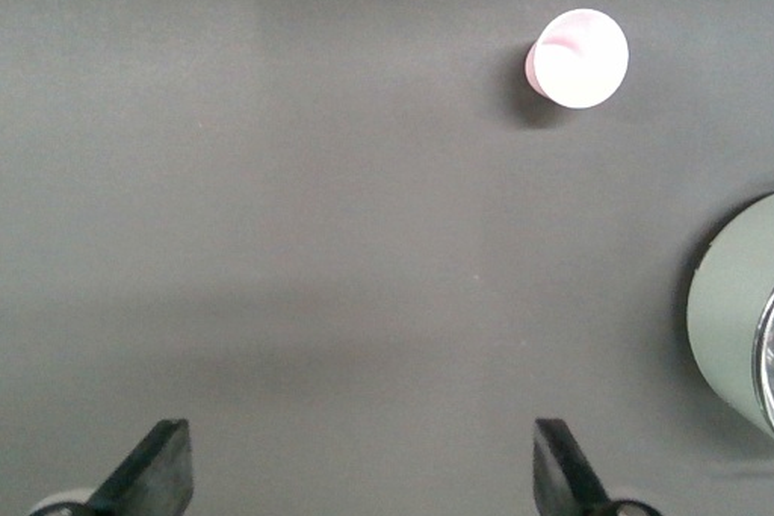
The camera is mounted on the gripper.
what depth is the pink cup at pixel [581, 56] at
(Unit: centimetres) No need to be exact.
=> 51 centimetres.
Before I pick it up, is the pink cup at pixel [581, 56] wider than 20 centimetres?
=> No.
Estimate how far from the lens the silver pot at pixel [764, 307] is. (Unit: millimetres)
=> 454 millimetres.
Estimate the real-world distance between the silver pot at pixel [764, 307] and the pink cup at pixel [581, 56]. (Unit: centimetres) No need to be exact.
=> 25 centimetres.
